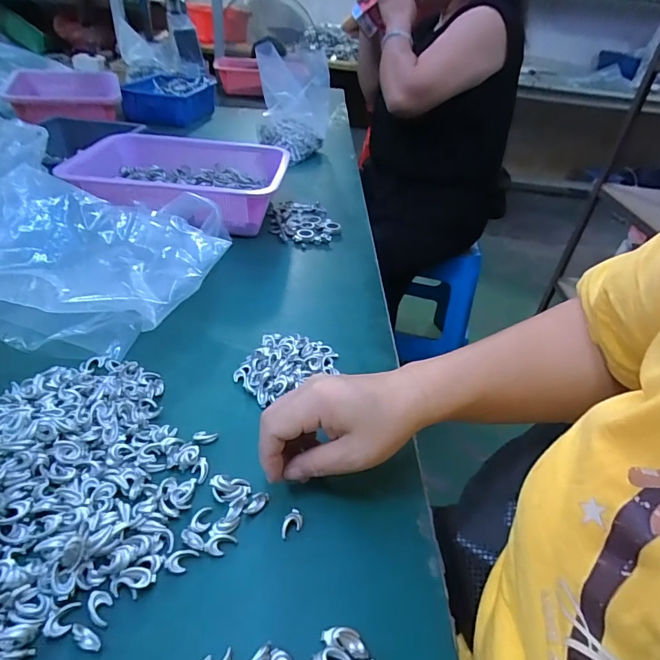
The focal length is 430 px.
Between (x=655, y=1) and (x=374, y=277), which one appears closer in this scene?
(x=374, y=277)

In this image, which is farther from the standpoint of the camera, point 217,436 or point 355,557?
point 217,436

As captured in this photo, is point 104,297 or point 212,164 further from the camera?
point 212,164

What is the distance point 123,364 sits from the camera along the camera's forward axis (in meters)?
0.403

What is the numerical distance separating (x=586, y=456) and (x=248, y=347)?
32.9 centimetres

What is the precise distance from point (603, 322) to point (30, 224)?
559 millimetres

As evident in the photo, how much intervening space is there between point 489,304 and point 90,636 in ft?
6.335

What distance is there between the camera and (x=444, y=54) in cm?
82.7

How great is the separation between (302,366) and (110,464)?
0.577 feet

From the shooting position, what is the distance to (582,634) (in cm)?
16.2

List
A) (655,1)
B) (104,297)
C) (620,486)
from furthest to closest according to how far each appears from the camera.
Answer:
(655,1), (104,297), (620,486)

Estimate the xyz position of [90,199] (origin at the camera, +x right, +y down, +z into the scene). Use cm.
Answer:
(-29.1, -15.8, 51.9)

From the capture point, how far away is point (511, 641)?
222 millimetres

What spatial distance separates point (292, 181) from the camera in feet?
2.672

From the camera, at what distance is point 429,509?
31.5 cm

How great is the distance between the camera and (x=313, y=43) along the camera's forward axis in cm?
184.3

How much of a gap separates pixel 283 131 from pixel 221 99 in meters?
0.431

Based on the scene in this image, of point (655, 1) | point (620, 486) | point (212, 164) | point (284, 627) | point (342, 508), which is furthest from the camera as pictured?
point (655, 1)

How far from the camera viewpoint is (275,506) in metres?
0.309

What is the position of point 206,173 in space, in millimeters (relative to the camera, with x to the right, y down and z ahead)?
(-207, -263, 718)

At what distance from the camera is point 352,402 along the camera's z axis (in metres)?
0.281

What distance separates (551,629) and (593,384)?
0.591 feet

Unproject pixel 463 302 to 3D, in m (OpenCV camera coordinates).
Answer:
(0.399, -0.083, 1.275)
